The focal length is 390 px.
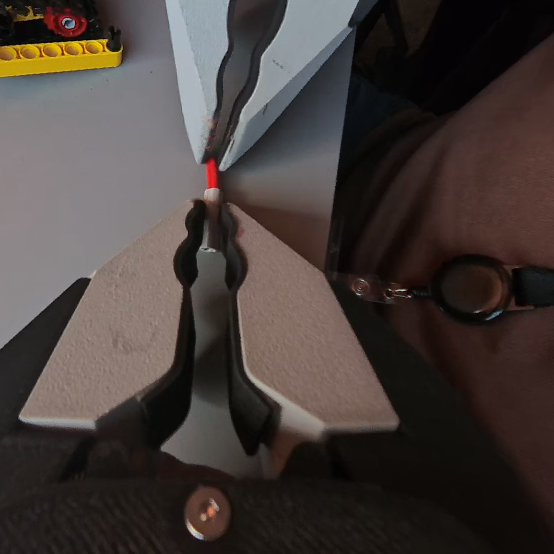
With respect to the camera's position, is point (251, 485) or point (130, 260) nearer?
point (251, 485)

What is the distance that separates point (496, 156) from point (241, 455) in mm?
184

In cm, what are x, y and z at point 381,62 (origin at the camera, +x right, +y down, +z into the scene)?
(26.3, -57.1, 103.5)

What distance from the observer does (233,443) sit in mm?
141

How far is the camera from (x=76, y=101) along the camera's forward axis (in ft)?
0.463

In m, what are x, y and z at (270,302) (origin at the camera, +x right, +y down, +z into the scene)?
(-0.003, 0.006, 0.090)

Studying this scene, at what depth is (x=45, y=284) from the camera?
12.9cm

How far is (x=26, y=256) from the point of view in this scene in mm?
128

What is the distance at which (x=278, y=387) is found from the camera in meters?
0.073

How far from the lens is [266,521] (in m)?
0.052

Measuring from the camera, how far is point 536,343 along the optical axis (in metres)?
0.178

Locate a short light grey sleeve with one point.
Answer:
[212, 226]

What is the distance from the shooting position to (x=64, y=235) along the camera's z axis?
13.3 centimetres

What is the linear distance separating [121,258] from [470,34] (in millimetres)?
404

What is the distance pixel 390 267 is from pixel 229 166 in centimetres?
11.3

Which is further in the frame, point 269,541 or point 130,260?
point 130,260

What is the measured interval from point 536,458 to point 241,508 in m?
0.160
